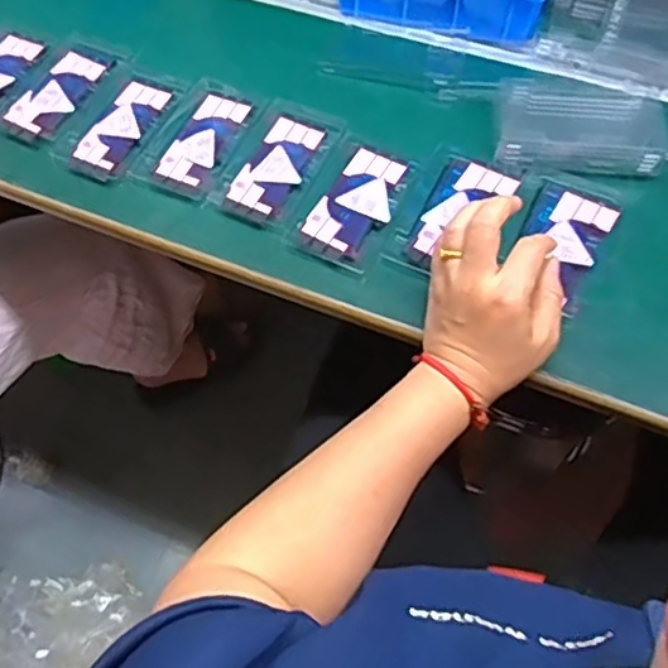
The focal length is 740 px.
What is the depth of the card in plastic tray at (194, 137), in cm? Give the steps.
Edges: (230, 93), (171, 192)
Actual size: about 10.1 cm
Size in pixels = sqrt((230 - 171)^2 + (192 - 93)^2) = 115 px
Depth = focal length * actual size / size in pixels = 740 * 10.1 / 115 = 65.0 cm
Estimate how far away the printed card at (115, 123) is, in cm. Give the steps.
Edges: (152, 84), (87, 171)
Actual size: about 9.6 cm
Size in pixels = sqrt((152 - 87)^2 + (171 - 84)^2) = 109 px
Depth = focal length * actual size / size in pixels = 740 * 9.6 / 109 = 65.2 cm
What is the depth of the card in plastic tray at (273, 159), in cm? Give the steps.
Edges: (309, 110), (242, 220)
Actual size: about 11.0 cm
Size in pixels = sqrt((309 - 242)^2 + (220 - 110)^2) = 129 px
Depth = focal length * actual size / size in pixels = 740 * 11.0 / 129 = 63.1 cm
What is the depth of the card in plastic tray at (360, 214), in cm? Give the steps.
Edges: (392, 156), (320, 257)
Actual size: about 10.0 cm
Size in pixels = sqrt((392 - 320)^2 + (257 - 156)^2) = 124 px
Depth = focal length * actual size / size in pixels = 740 * 10.0 / 124 = 59.7 cm
